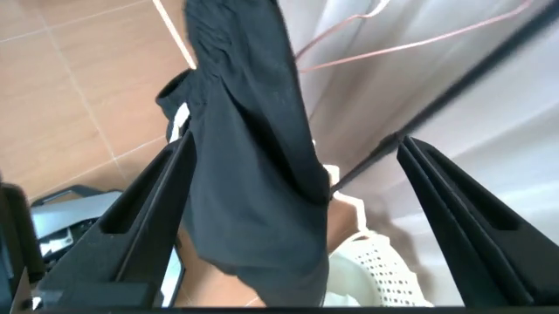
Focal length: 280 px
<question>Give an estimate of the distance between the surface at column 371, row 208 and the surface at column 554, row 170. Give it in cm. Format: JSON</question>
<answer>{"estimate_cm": 78.5}</answer>
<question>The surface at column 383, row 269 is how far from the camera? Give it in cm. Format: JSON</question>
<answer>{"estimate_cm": 115.6}</answer>
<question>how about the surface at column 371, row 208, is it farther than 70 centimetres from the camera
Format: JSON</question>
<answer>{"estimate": true}</answer>
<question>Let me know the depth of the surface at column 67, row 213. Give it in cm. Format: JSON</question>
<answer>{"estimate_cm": 89.1}</answer>
